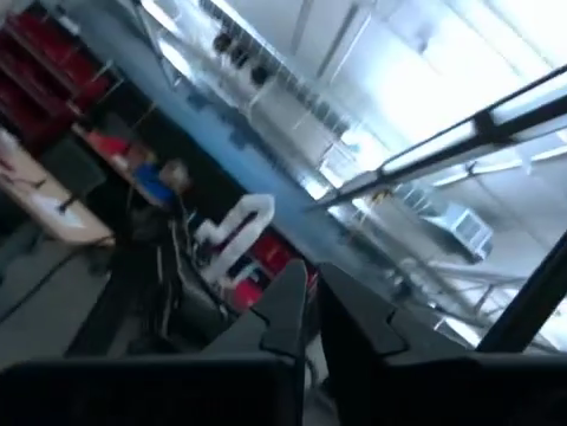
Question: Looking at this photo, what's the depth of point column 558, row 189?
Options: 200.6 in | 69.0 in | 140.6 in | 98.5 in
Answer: 98.5 in

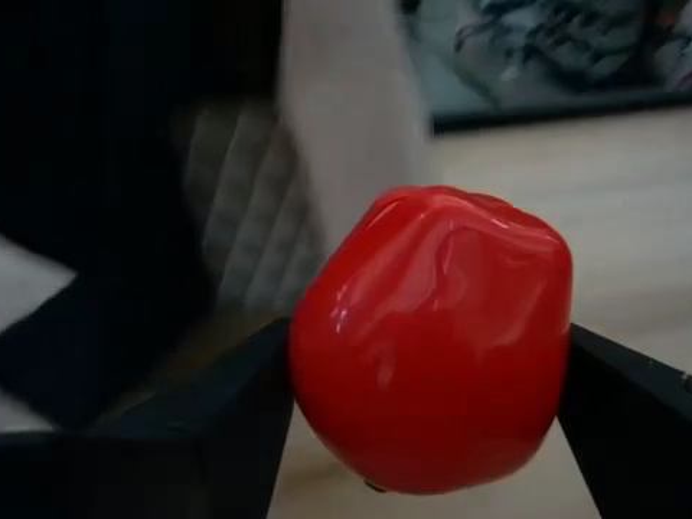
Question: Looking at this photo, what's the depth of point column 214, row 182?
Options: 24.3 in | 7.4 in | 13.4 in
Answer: 7.4 in

